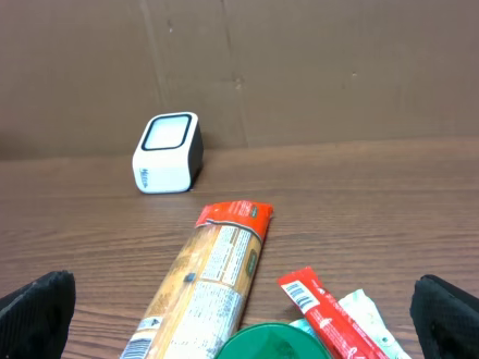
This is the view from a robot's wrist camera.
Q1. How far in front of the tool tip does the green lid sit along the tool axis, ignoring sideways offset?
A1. 6.2 centimeters

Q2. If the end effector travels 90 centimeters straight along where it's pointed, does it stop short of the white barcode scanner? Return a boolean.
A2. false

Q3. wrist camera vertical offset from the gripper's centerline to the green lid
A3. 9.8 centimeters down

